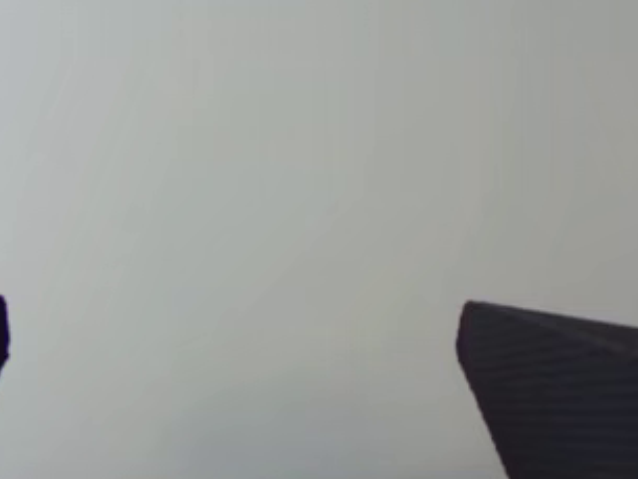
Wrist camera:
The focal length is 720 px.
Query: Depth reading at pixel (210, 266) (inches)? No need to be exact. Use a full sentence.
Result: From the lens, pixel (210, 266) is about 23 inches away.
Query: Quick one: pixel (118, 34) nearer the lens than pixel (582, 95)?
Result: yes
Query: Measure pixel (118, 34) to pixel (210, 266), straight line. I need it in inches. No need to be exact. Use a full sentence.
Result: Pixel (118, 34) and pixel (210, 266) sit about 8 inches from each other.
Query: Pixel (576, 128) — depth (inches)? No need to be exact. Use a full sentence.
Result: In camera coordinates, pixel (576, 128) has a depth of 24 inches.
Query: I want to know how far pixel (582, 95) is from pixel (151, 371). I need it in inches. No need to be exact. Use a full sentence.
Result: The Euclidean distance from pixel (582, 95) to pixel (151, 371) measures 17 inches.
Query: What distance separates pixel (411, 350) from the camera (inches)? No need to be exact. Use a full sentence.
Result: The z-distance from the camera to pixel (411, 350) is 25 inches.
